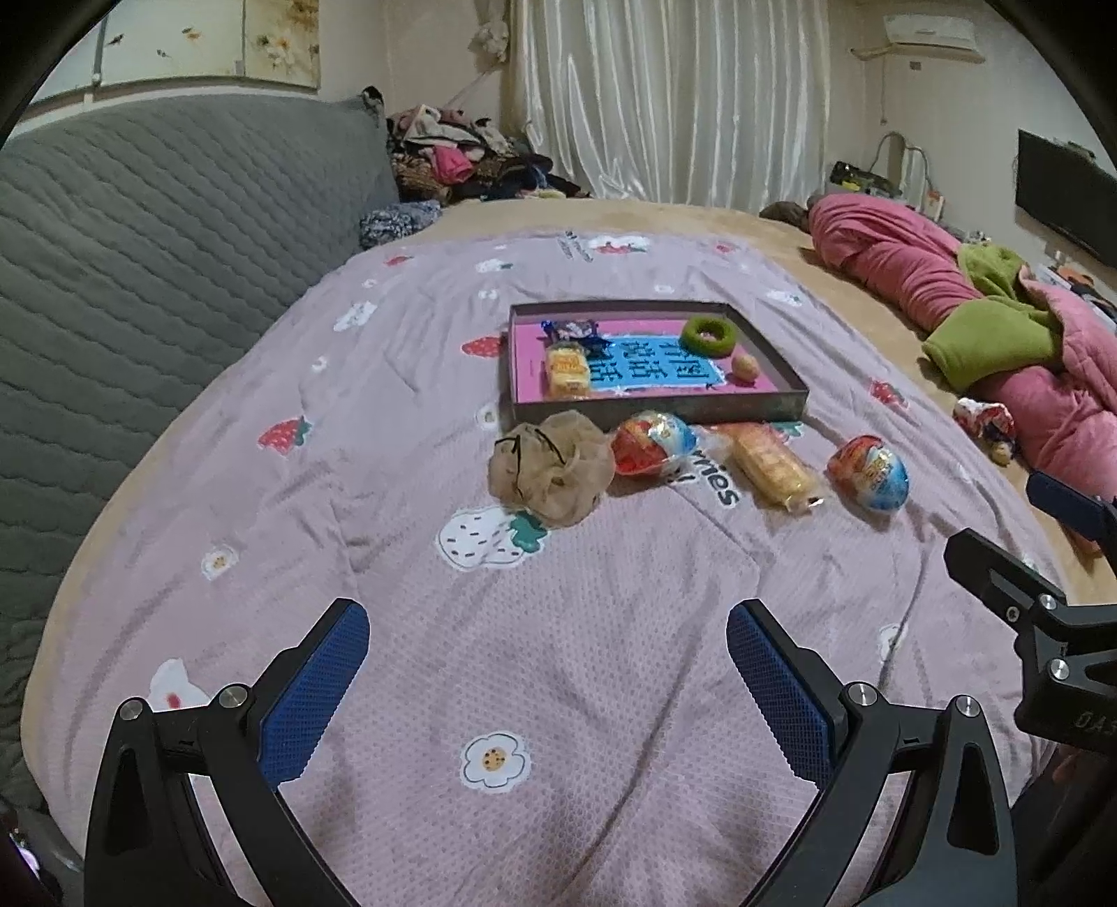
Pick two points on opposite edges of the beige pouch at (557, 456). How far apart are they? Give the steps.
Actual size ≈ 8.1 cm
Edges: (524, 507), (584, 416)
Size in the image = √((584 - 524)² + (507 - 416)²) = 109 px
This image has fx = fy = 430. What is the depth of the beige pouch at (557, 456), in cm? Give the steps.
Depth = focal length · actual size / size in the image = 430 · 8.1 / 109 = 32.0 cm
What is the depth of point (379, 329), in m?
0.546
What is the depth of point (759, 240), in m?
1.018
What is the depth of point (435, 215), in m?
1.259
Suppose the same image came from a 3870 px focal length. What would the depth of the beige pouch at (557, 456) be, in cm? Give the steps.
Depth = focal length · actual size / size in the image = 3870 · 8.1 / 109 = 287.6 cm
